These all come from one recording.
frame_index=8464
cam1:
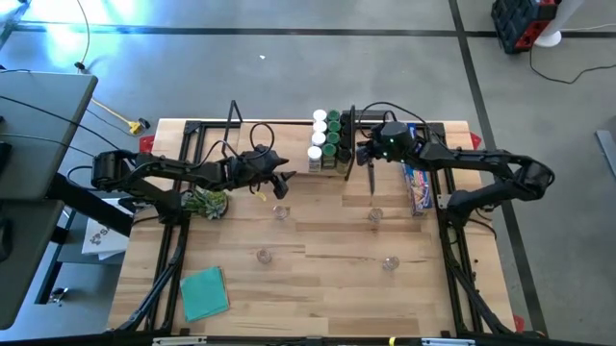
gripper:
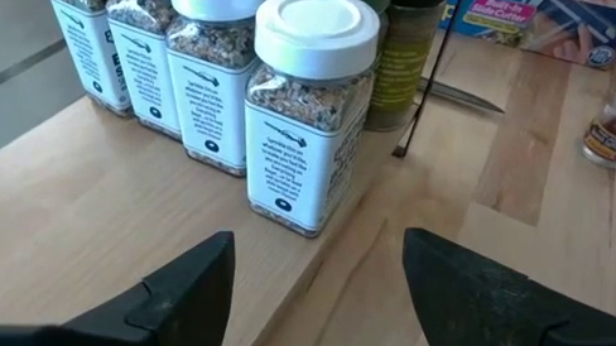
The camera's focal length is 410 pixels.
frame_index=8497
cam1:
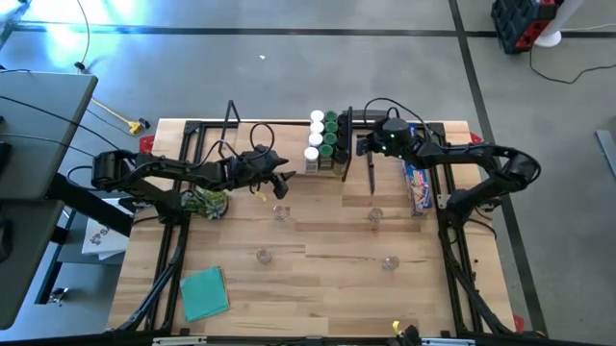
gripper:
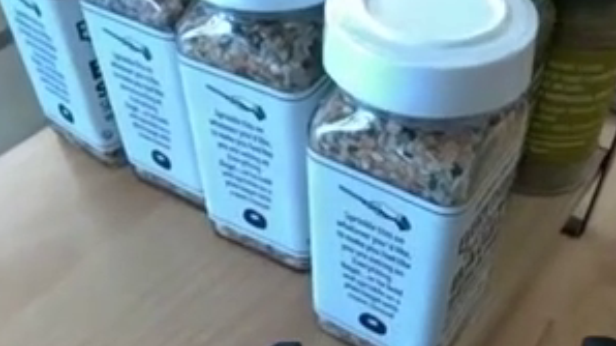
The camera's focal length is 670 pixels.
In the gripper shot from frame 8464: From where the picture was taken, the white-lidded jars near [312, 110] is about 15.5 centimetres away.
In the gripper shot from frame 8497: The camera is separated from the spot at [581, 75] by 21.7 centimetres.
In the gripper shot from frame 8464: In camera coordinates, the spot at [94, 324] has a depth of 5.7 centimetres.
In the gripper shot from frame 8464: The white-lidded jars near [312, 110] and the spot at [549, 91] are 33.0 centimetres apart.
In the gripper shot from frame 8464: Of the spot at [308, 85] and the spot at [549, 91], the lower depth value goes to the spot at [308, 85].
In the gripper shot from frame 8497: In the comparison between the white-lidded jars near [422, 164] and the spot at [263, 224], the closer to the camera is the white-lidded jars near [422, 164].
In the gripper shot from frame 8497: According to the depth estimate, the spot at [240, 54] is 17.4 centimetres from the camera.
